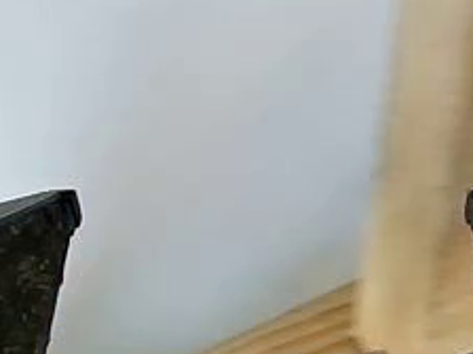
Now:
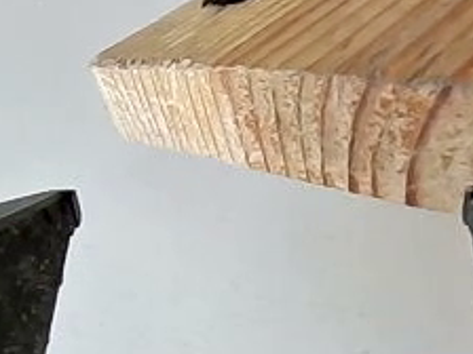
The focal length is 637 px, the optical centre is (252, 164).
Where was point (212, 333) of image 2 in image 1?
out of view
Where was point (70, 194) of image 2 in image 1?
on the gripper
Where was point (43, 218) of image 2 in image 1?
on the gripper
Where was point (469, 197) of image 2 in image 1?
on the gripper
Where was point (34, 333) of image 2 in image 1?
on the gripper
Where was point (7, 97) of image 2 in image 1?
out of view
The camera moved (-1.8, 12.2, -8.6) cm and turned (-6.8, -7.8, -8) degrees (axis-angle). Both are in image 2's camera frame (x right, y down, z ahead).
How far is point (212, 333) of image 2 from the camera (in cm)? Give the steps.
In image 1: out of view, so can't triangulate
Depth ≈ 15.5 cm
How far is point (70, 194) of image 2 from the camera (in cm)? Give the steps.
In image 1: it moves with the camera, so can't triangulate
Depth ≈ 10.1 cm
